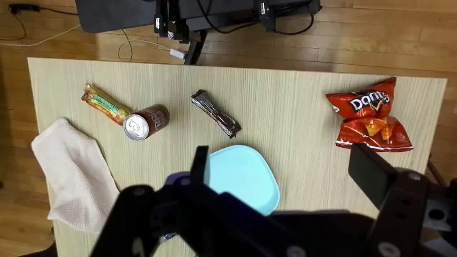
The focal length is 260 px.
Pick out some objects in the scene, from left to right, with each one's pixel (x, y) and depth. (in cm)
white cloth: [72, 162]; 63.1 cm
brown soda can: [139, 125]; 50.5 cm
white power adapter: [181, 55]; 123.9 cm
black snack bar: [230, 126]; 55.7 cm
light blue plate: [241, 171]; 60.6 cm
red chip bag: [365, 113]; 47.9 cm

